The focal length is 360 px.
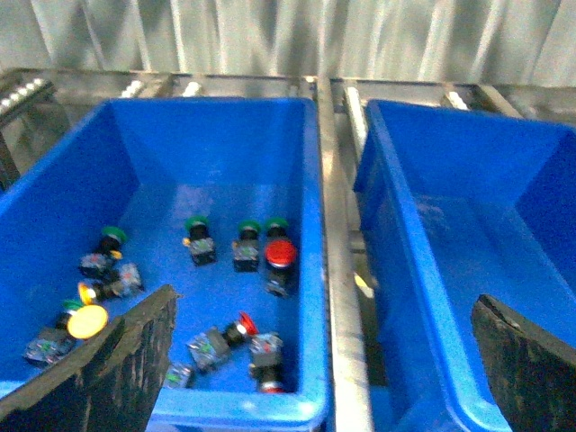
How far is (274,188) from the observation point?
2.225 ft

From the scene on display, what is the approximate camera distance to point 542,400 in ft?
0.25

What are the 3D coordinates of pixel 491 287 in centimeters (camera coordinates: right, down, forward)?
(30.4, 9.9, 53.2)

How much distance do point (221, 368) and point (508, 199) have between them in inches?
23.60

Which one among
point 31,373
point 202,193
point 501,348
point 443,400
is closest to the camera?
point 501,348

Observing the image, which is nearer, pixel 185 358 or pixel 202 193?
pixel 185 358

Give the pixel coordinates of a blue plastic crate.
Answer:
(217, 134)

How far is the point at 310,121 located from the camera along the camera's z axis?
55.9 cm

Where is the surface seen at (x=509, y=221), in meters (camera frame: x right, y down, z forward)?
(0.403, 0.002, 0.647)

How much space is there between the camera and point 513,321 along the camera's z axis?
3.32 inches

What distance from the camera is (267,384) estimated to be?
36.3 centimetres

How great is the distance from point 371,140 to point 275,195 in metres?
0.20

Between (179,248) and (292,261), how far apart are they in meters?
0.18

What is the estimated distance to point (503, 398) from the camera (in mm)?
87

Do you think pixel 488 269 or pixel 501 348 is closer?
pixel 501 348

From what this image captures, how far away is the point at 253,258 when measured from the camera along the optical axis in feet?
1.67

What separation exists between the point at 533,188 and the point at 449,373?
0.56 meters

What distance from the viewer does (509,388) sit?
8.4 centimetres
